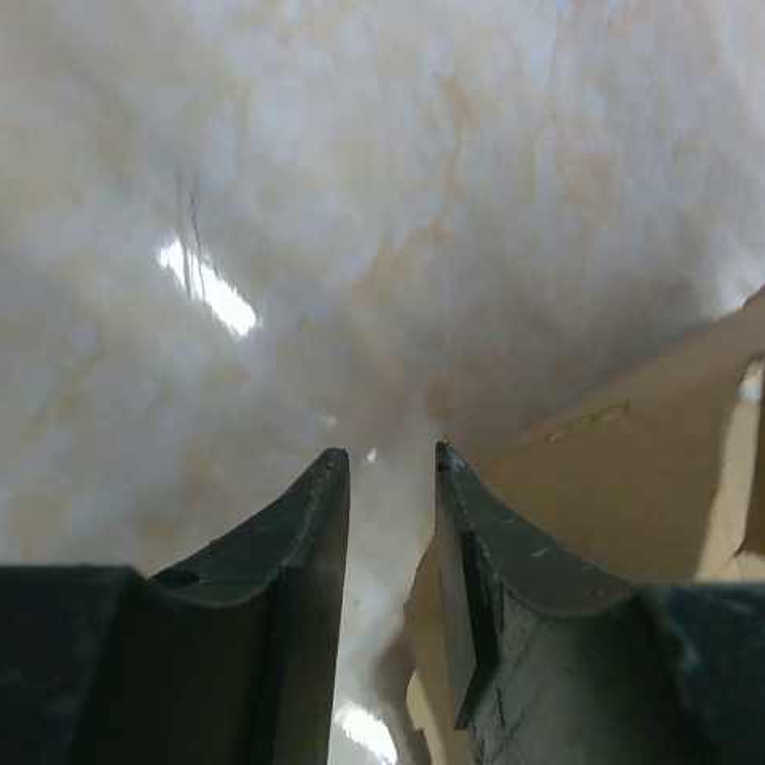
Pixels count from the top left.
- lateral correction for the cardboard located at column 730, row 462: right: 63 mm
